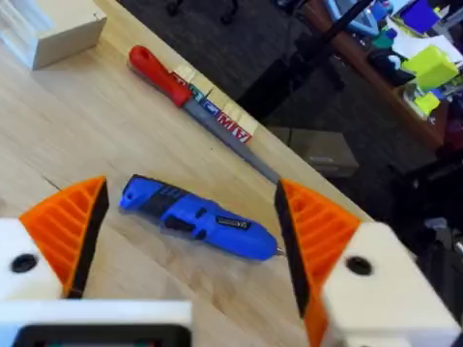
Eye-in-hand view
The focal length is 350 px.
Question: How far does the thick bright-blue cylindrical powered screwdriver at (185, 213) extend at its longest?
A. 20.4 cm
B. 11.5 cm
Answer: A. 20.4 cm

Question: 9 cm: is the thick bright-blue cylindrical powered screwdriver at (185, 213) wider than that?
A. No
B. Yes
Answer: A. No

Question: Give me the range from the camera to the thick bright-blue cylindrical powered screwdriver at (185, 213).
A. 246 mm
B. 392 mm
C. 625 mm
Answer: B. 392 mm

